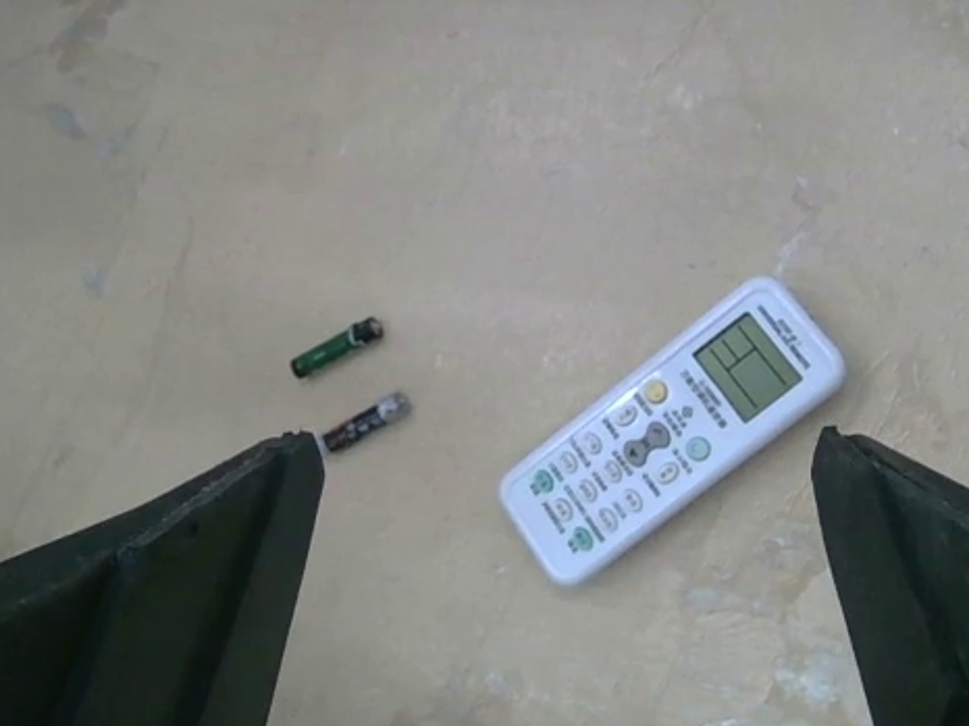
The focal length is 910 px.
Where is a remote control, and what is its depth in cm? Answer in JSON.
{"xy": [672, 427], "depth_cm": 32.0}
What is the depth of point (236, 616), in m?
0.11
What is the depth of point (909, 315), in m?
0.32
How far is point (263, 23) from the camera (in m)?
0.44
